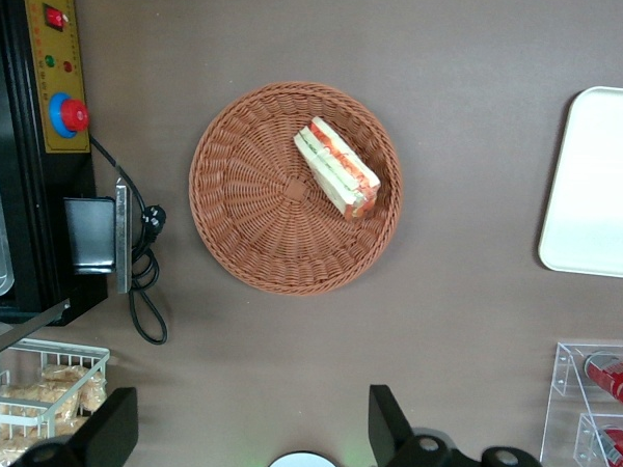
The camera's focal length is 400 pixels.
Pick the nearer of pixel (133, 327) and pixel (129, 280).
pixel (129, 280)
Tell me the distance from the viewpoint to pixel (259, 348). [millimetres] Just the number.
641
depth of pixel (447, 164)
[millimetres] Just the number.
580
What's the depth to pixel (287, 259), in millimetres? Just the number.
593
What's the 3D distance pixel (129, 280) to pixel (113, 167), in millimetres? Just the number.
176
